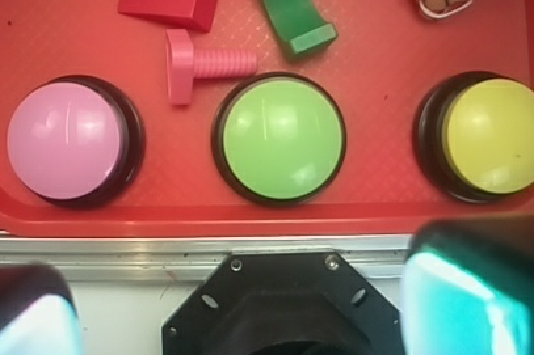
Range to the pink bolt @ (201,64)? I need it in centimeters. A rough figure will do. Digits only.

27

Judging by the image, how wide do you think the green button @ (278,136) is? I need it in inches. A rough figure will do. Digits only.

3

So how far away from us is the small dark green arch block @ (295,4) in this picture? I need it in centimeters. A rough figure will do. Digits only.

28

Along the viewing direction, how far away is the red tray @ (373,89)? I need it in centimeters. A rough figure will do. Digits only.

29

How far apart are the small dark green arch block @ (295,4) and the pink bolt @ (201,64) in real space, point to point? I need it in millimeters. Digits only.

75

